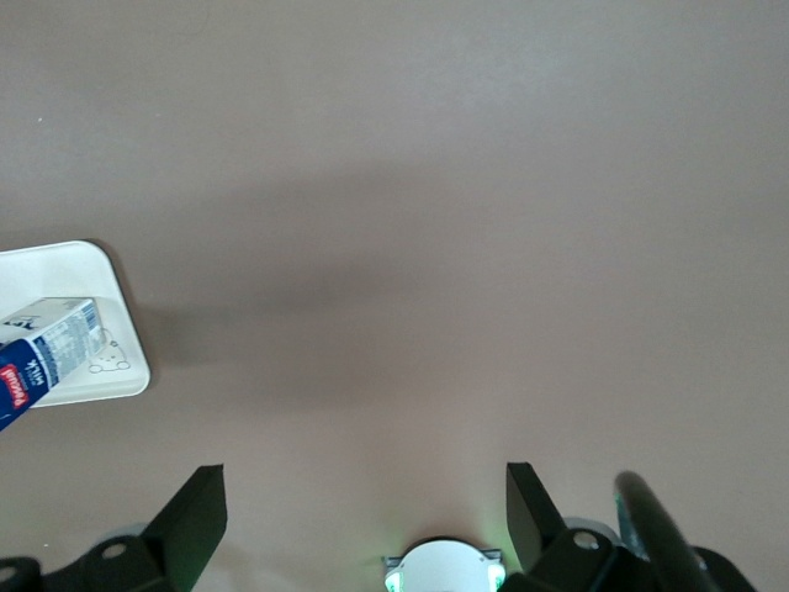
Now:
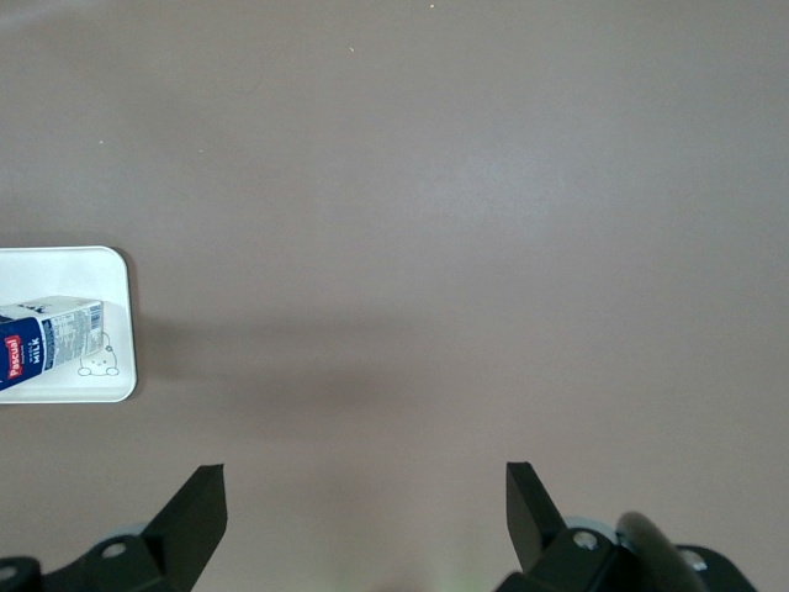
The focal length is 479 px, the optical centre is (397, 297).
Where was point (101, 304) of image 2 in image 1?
[93, 300]
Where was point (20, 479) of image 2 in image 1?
[65, 470]
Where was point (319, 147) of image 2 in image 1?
[293, 91]
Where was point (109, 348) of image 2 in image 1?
[113, 343]
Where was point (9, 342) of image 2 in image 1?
[4, 373]
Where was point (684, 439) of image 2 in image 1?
[727, 363]
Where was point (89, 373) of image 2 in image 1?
[100, 369]
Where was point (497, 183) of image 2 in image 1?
[509, 107]
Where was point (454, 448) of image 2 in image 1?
[485, 397]
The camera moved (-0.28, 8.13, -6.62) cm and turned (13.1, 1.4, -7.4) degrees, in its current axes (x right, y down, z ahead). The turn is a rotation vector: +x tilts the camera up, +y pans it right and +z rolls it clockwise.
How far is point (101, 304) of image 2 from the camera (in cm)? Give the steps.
Same point in image 1: (93, 300)
Lens distortion: small
Without the rotation = (93, 300) rotated by (-13.1, -1.4, 7.4) degrees = (65, 370)
Parallax in y = 370 - 304 = 66 px
Pixels from centre = 370 - 297 = 73 px
Depth = (focal length · move down - pixels from centre · move ahead) / parallax = (479 · 8.13 - 73 · (-6.62)) / 66 = (3894.27 - (-483.26)) / 66 = 4377.53 / 66 = 66.3 cm
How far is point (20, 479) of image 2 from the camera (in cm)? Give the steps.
Same point in image 1: (65, 470)
Lens distortion: small
Without the rotation = (65, 470) rotated by (-13.1, -1.4, 7.4) degrees = (-20, 558)
Parallax in y = 558 - 479 = 79 px
Pixels from centre = 558 - 297 = 261 px
Depth = (focal length · move down - pixels from centre · move ahead) / parallax = (479 · 8.13 - 261 · (-6.62)) / 79 = (3894.27 - (-1727.82)) / 79 = 5622.09 / 79 = 71.2 cm
